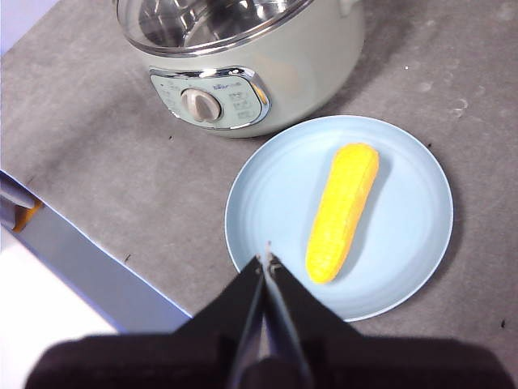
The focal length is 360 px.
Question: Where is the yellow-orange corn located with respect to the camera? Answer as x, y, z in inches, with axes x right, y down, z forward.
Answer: 3.1, -1.0, 12.6

